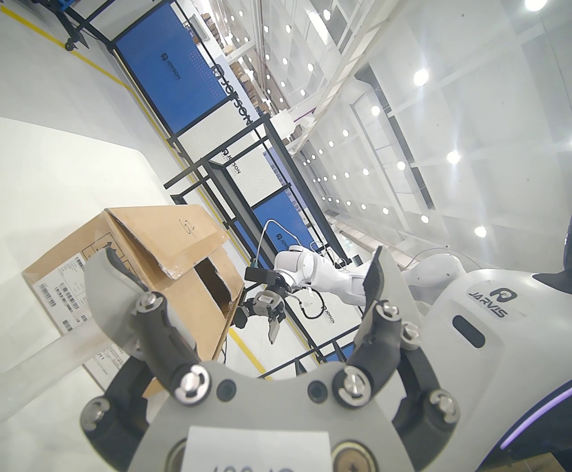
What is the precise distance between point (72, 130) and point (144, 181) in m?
1.37

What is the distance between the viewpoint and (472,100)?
354.3 cm

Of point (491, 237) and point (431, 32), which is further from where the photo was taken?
point (491, 237)

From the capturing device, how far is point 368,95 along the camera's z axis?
15.780 feet

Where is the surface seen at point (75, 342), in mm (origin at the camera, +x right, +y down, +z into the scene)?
(-187, 96, 189)

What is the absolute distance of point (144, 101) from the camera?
2905 mm

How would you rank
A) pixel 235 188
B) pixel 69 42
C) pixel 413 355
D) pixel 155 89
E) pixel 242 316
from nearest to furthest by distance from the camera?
pixel 413 355 < pixel 242 316 < pixel 235 188 < pixel 69 42 < pixel 155 89

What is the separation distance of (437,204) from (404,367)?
6.21m

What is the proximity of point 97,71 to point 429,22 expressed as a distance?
5123 millimetres

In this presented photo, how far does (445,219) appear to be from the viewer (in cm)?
490.7

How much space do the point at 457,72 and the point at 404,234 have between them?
368.9cm

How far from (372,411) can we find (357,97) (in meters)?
6.32

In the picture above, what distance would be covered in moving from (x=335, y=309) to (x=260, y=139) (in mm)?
3114

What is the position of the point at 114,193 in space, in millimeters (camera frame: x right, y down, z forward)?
(-399, -116, 523)

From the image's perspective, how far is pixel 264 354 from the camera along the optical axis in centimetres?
242.4

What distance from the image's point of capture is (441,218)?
4.98 meters

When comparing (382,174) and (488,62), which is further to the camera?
(382,174)

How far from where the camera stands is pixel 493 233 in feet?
13.37

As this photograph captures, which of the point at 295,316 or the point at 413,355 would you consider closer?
the point at 413,355

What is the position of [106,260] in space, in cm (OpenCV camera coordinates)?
(-6.4, 0.8, 8.0)

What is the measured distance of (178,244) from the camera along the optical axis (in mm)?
320

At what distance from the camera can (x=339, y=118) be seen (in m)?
5.53

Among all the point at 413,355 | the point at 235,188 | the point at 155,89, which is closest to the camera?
the point at 413,355
